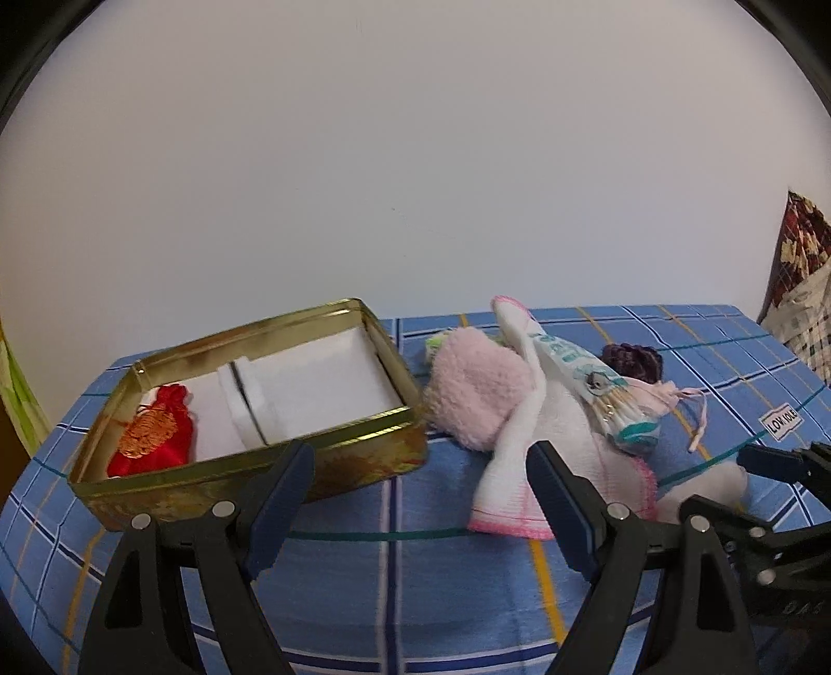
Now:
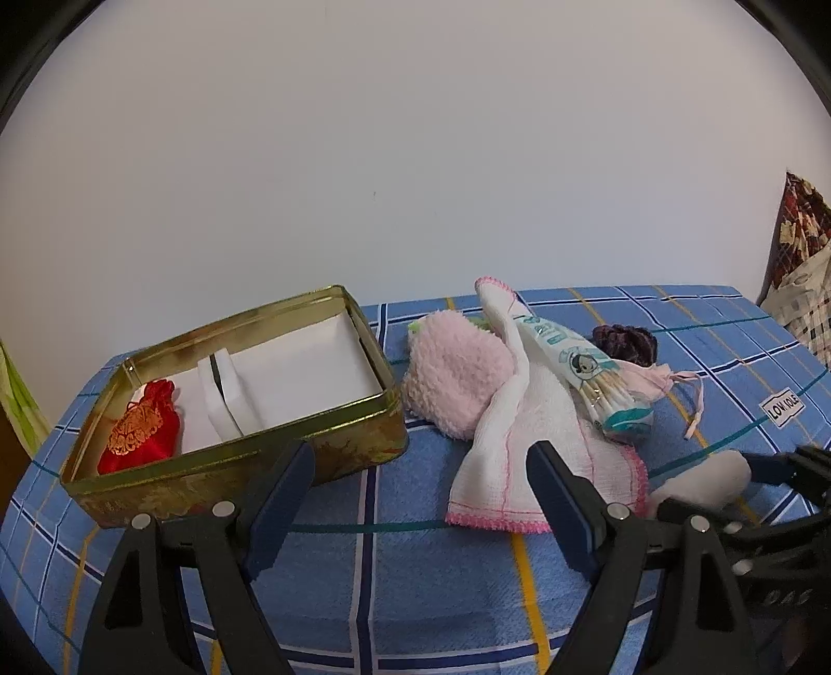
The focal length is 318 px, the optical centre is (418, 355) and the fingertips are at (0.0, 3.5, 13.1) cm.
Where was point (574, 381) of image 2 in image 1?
[588, 397]
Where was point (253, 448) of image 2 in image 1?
[274, 457]
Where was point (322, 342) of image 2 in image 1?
[339, 354]
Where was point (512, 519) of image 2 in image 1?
[531, 526]
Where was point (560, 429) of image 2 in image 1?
[575, 441]
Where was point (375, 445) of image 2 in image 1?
[398, 456]
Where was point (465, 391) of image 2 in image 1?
[486, 405]
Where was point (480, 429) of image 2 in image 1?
[500, 442]
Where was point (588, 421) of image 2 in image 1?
[601, 434]
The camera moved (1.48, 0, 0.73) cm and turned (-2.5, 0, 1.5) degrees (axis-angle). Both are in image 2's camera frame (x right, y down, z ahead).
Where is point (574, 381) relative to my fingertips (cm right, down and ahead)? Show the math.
Match in image 1: (588, 397)
Lens distortion: too large to triangulate
Estimated depth ≈ 17.2 cm
Right of the camera ≈ 9.3 cm
Down from the camera ≈ 1.5 cm
From the fingertips = (right, down, depth) − fingertips = (9.3, 1.5, 17.2) − (0.0, 3.5, 13.1) = (9.3, -2.0, 4.1) cm
Between the fingers? no
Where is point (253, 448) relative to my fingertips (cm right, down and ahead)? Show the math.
Match in image 1: (274, 457)
Lens distortion: too large to triangulate
Estimated depth ≈ 14.3 cm
Right of the camera ≈ -8.5 cm
Down from the camera ≈ 4.8 cm
From the fingertips = (right, down, depth) − fingertips = (-8.5, 4.8, 14.3) − (0.0, 3.5, 13.1) = (-8.5, 1.3, 1.2) cm
Between the fingers? no
